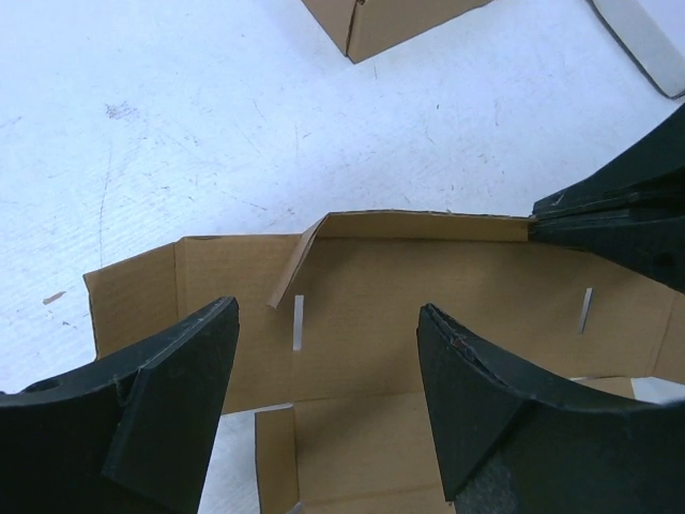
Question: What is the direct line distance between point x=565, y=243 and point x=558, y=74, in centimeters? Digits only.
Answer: 24.9

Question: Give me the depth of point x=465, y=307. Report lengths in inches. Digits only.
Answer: 9.3

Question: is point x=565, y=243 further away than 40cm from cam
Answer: nope

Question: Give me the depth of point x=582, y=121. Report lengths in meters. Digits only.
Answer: 0.333

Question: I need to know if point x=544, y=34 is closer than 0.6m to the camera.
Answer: yep

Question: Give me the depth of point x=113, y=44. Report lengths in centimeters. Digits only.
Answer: 29.6

